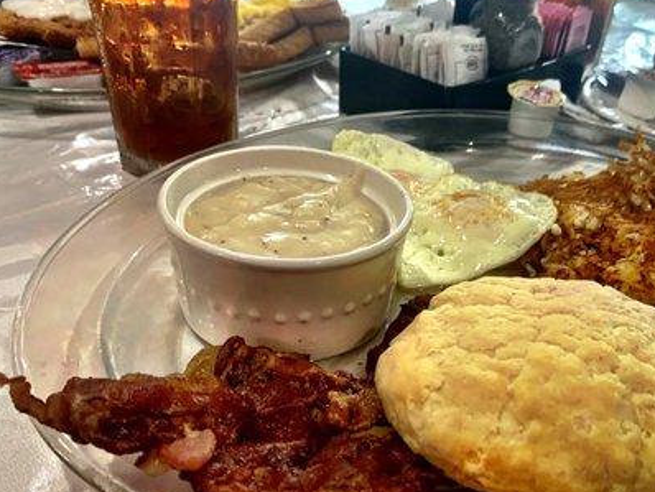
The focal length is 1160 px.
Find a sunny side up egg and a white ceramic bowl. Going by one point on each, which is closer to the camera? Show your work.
Sunny side up egg: pixel (453, 214), depth ≈ 47.5 cm
White ceramic bowl: pixel (277, 282), depth ≈ 39.7 cm
Comparison: 39.7 < 47.5
Closer: white ceramic bowl
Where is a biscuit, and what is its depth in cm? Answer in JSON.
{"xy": [553, 394], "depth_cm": 35.3}
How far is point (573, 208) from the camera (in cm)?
48.6
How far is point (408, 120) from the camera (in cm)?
54.5
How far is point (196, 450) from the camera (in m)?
0.35
